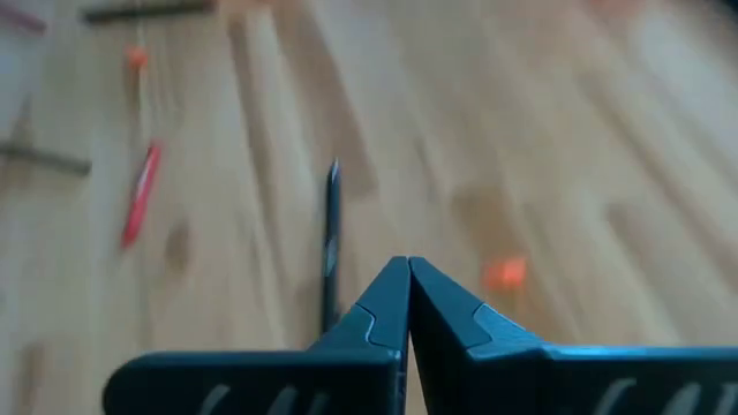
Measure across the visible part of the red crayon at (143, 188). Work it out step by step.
Actual size ≈ 8.3 cm
Edges: (128, 246), (155, 144)
Apparent size = sqrt((155 - 128)^2 + (246 - 144)^2) = 106 px
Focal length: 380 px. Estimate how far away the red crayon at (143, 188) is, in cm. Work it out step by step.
Depth = focal length * actual size / apparent size = 380 * 8.3 / 106 = 29.8 cm
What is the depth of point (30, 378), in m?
0.24
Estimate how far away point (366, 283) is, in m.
0.24
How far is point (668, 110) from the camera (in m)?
0.27
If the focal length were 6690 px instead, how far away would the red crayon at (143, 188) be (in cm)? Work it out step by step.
Depth = focal length * actual size / apparent size = 6690 * 8.3 / 106 = 523.8 cm
